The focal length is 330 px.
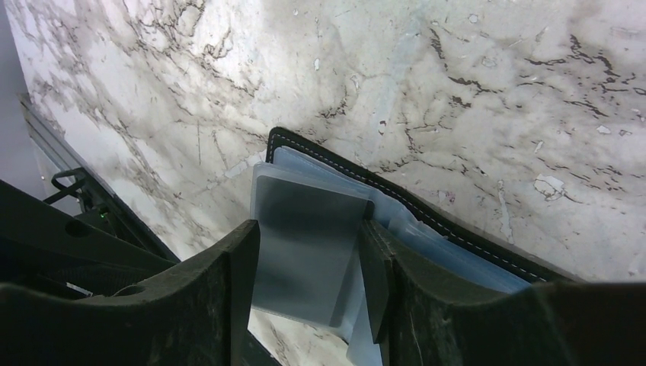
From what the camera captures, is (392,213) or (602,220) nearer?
(602,220)

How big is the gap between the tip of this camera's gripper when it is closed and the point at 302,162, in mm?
30

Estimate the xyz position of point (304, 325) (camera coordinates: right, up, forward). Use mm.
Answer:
(-14, -91, 215)

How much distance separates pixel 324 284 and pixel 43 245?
11.9cm

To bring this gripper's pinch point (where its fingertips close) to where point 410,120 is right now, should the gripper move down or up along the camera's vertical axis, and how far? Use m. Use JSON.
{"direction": "up", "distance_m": 0.043}

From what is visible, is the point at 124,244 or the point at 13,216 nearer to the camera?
the point at 13,216

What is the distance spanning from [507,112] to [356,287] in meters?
0.104

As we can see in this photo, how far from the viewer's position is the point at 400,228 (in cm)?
13.6

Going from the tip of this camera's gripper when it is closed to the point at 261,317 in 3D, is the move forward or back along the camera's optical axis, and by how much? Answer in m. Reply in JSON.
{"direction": "forward", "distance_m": 0.098}

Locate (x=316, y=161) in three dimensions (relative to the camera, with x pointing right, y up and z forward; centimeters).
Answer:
(-0.4, 1.1, 15.4)

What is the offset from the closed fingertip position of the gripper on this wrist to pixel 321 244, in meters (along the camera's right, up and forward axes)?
(0.005, -0.009, 0.004)

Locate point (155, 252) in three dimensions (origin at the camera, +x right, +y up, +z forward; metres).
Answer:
(-0.175, -0.069, 0.337)

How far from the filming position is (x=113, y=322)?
4.6 centimetres

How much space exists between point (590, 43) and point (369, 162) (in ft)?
0.266

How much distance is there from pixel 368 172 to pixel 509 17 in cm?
7.4

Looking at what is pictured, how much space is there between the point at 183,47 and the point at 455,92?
6.50 inches

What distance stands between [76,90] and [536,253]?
0.417 m

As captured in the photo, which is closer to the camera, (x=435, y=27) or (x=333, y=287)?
(x=435, y=27)

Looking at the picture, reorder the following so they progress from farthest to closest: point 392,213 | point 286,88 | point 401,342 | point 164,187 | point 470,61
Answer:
1. point 164,187
2. point 286,88
3. point 392,213
4. point 470,61
5. point 401,342

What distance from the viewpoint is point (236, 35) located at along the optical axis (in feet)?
0.550

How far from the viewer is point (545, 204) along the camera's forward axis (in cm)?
10.6

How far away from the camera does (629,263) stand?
97 millimetres

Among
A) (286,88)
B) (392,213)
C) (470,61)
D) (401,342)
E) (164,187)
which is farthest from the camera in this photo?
(164,187)

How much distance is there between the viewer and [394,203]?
0.451 ft

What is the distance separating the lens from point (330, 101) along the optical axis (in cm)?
14.5

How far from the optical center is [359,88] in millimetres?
134

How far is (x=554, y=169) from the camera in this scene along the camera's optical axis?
10.1cm
